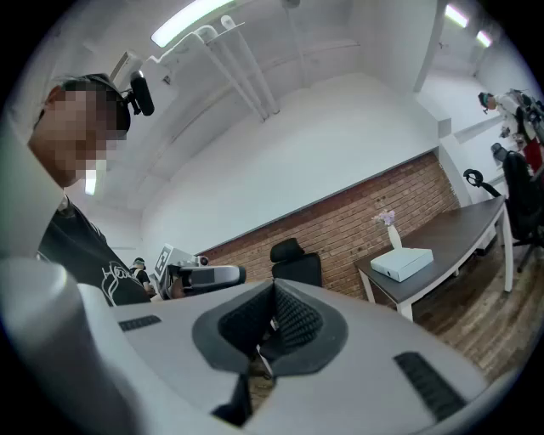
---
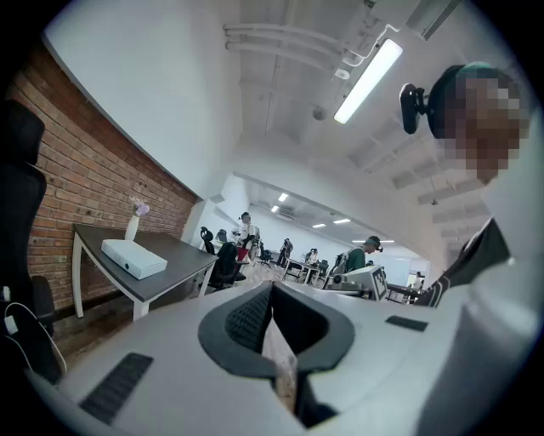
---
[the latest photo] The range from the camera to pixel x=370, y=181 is 2.7 m.
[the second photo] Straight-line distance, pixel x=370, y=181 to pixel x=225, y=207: 3.8 m.
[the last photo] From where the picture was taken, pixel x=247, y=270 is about 4.2 m away.
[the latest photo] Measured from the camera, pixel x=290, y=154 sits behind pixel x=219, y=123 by 1.0 m.
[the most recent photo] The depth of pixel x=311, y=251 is 5.3 m.
